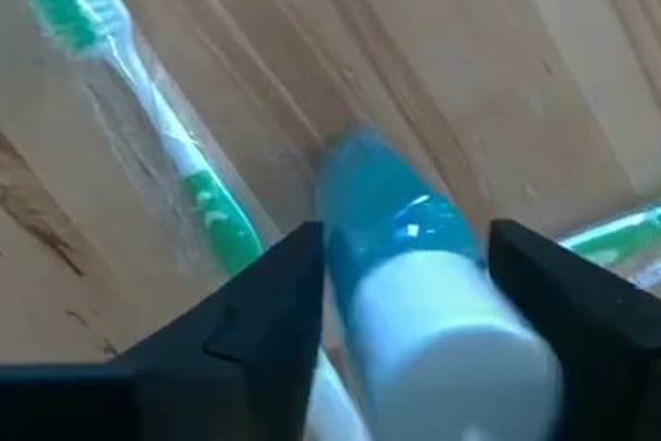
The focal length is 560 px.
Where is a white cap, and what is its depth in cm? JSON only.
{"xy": [460, 371], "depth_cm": 6.6}
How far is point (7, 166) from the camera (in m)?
0.141
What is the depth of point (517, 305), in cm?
8.9
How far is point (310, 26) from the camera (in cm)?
13.9
